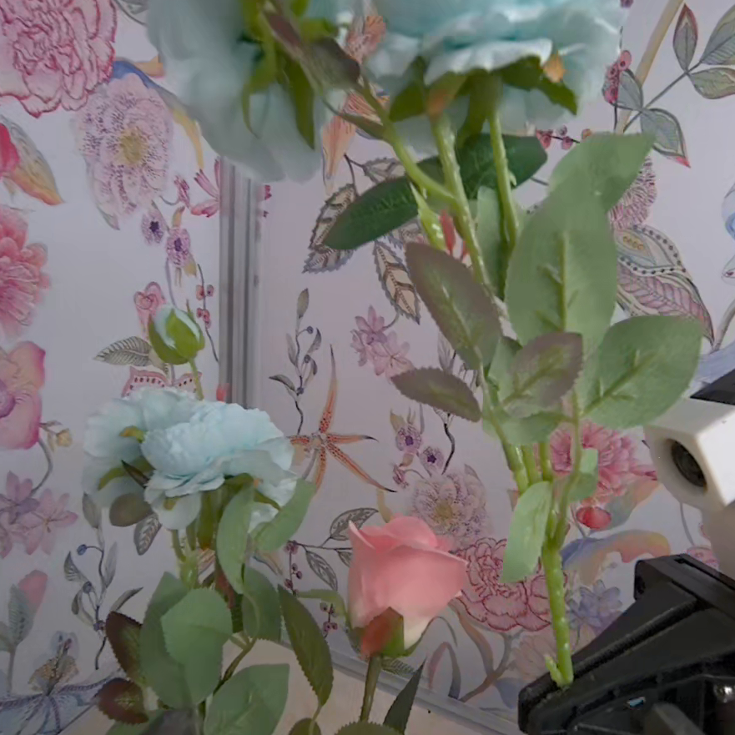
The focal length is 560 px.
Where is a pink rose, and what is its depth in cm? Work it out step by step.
Pixel: (410, 573)
Opposite edges: (349, 581), (463, 583)
Apparent size = sqrt((463 - 349)^2 + (583 - 581)^2) = 114 px
Physical size: about 5.2 cm
Distance from the camera = focal length * physical size / apparent size = 560 * 5.2 / 114 = 25.5 cm
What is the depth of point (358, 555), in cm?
25.9
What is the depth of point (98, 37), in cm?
53.0
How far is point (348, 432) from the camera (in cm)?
77.7
